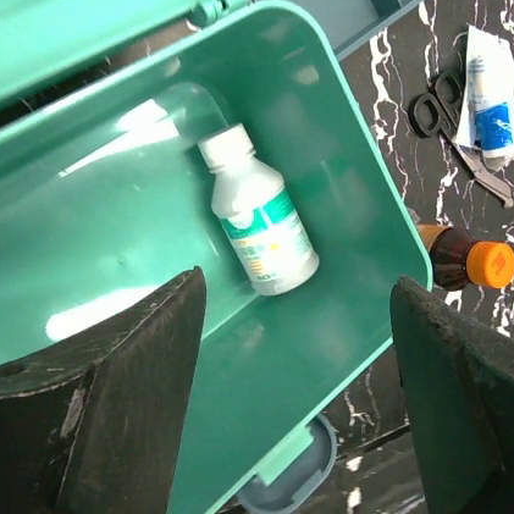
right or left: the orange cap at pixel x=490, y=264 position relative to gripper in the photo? Right.
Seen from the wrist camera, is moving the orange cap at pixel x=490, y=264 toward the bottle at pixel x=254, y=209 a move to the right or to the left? Left.
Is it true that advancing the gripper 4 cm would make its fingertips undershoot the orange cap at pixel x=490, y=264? Yes.
